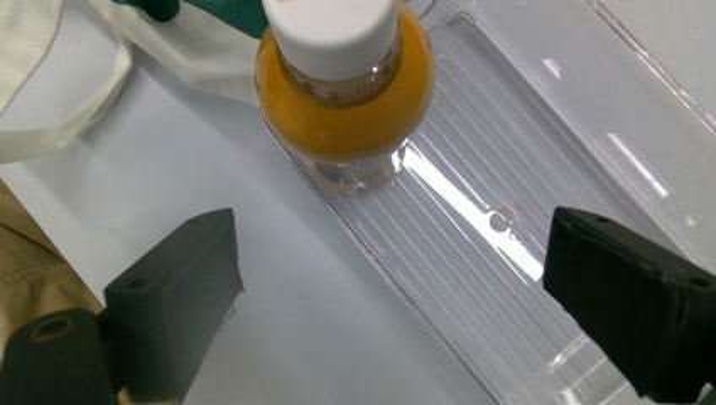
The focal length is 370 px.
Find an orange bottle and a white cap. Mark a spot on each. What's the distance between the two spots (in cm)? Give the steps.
Orange bottle: pixel (343, 59), depth: about 7.9 cm
White cap: pixel (335, 34), depth: about 7.4 cm
Offset across the image: about 0.4 cm
Depth offset = 7.9 - 7.4 = 0.5 cm
Total distance = sqrt(offset across the image^2 + depth offset^2) = sqrt(0.4^2 + 0.5^2) = 0.6 cm
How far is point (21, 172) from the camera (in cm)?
25.7
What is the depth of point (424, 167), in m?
0.243
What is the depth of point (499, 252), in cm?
23.7
